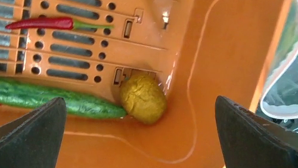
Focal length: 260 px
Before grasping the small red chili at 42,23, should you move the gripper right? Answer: nope
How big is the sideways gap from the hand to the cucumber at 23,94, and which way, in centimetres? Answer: left 12.9
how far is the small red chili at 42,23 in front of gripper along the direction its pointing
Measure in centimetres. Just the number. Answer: 14.5
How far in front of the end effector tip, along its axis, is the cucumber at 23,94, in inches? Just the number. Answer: 3.1
